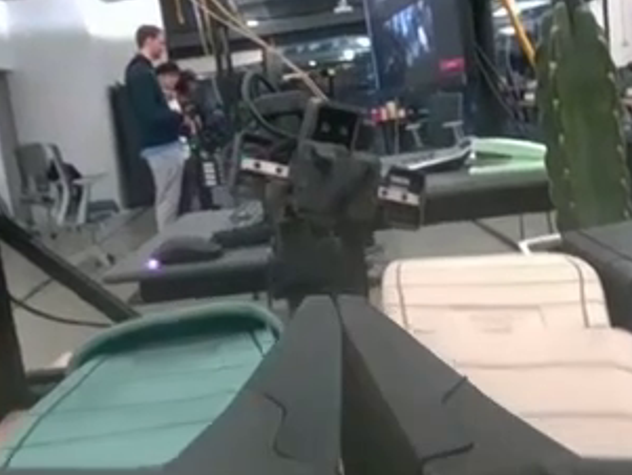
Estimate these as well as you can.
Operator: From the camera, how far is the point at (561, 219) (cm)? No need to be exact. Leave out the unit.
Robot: 65
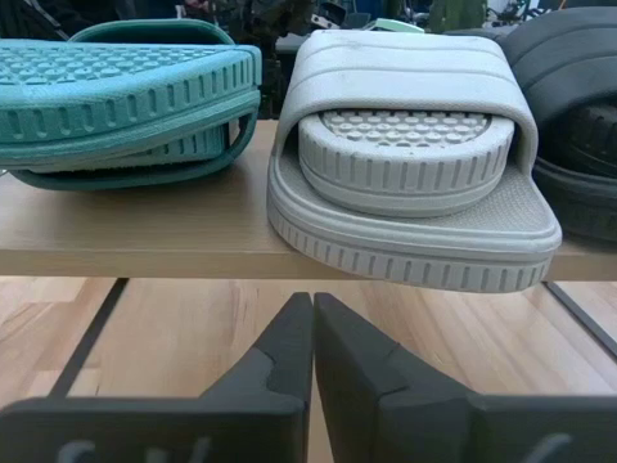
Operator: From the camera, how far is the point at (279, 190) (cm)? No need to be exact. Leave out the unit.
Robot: 15
